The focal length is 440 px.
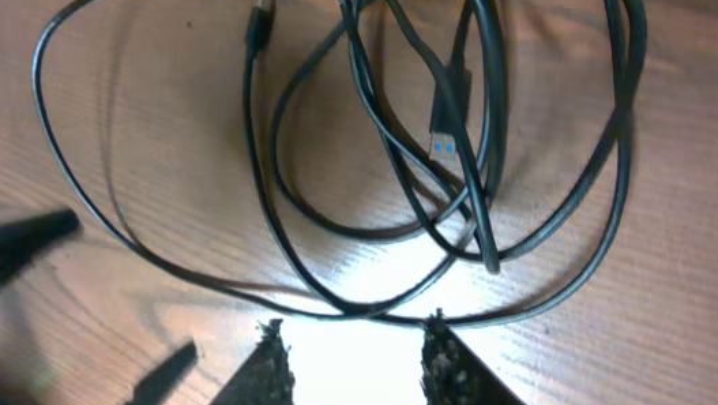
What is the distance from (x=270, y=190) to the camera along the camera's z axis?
26.4 cm

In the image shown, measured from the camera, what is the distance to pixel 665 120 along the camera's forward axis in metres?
0.193

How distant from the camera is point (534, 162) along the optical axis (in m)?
0.213

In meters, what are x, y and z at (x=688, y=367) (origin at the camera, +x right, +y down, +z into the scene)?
(0.151, 0.076, 0.206)

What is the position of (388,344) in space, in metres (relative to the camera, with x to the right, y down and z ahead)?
(0.017, 0.082, 0.255)

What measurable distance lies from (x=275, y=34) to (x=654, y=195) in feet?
0.668

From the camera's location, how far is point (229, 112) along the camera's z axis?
10.37 inches

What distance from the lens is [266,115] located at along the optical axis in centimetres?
25.5

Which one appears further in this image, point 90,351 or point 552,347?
point 90,351

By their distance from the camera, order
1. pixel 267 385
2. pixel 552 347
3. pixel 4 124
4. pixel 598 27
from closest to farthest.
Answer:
pixel 267 385
pixel 598 27
pixel 552 347
pixel 4 124

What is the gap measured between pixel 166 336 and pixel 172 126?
0.151 m

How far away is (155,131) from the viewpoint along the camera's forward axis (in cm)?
28.4

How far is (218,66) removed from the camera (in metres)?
0.260

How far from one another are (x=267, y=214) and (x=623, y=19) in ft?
0.660

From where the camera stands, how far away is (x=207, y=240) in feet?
0.935

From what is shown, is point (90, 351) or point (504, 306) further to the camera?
point (90, 351)

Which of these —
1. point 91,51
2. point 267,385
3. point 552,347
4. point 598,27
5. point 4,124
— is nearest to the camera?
point 267,385

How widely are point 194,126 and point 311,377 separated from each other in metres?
0.174

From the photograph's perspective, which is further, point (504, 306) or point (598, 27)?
point (504, 306)

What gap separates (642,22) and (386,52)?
0.112 m

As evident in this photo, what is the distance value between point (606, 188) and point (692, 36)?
69mm

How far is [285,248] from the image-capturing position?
0.869ft

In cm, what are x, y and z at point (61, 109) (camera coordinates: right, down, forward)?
(-21.4, -6.7, 30.8)
